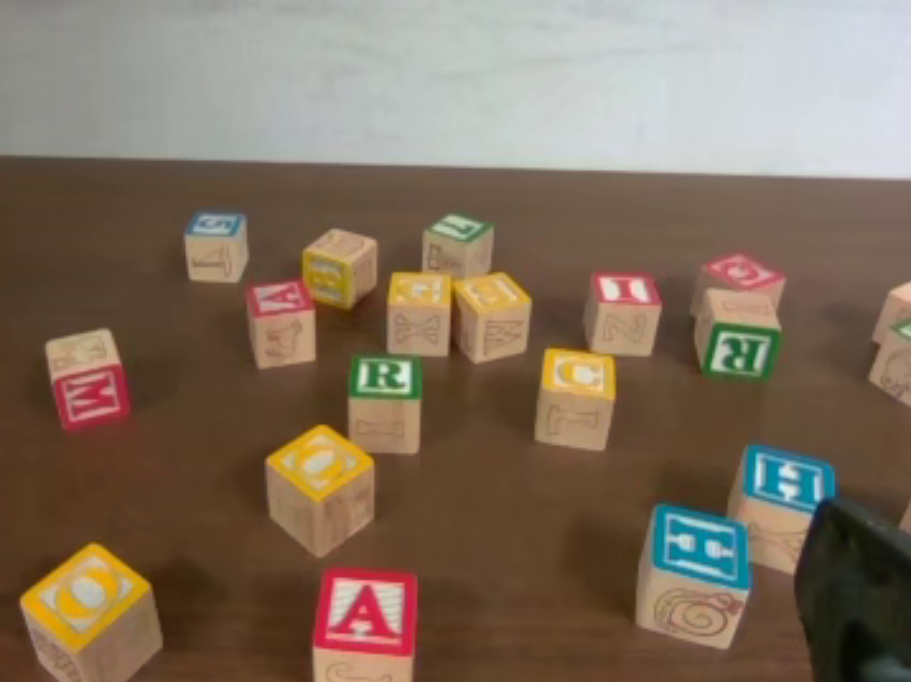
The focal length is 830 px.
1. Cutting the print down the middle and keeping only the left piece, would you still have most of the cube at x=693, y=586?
No
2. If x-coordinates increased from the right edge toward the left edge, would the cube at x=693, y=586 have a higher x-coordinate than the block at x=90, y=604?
No
